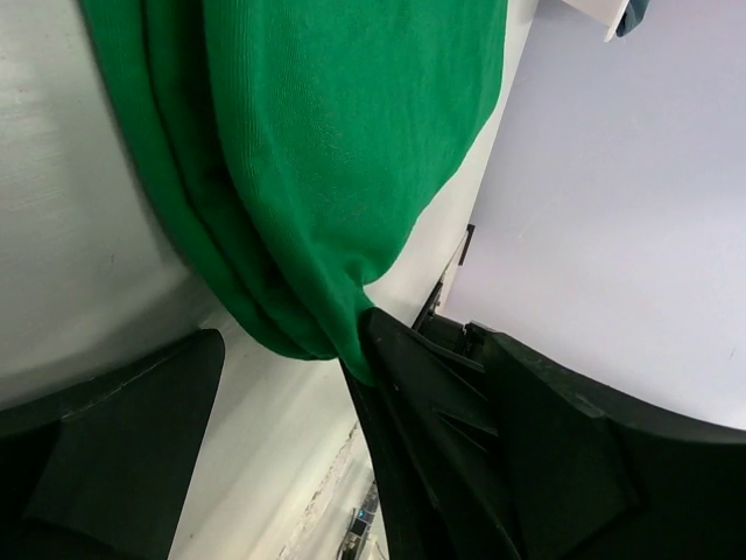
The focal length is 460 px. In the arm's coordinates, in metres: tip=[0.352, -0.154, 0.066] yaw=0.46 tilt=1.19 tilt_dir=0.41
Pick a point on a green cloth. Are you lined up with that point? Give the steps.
Green cloth: at (294, 128)
Going straight down, the gripper lands at: (351, 339)
Error right in the image ≈ 0.019 m, after correcting for the viewing angle (in raw pixels, the point is left of the landing spot)
Error up in the image ≈ 0.062 m
Image right, in the arm's axes = (cos(yaw), sin(yaw)) = (cos(0.46), sin(0.46)) = (0.896, 0.444)
Image up, in the arm's axes = (-sin(yaw), cos(yaw)) = (-0.444, 0.896)
Move = error right × image right + error up × image up = 0.019 × (0.896, 0.444) + 0.062 × (-0.444, 0.896) = (-0.011, 0.064) m
Target = tip + move = (0.352, -0.154) + (-0.011, 0.064) = (0.341, -0.090) m
Distance to move = √((-0.011)² + 0.064²) = 0.065 m
Lined up (within 0.02 m)? 0.065 ≥ 0.02, so no
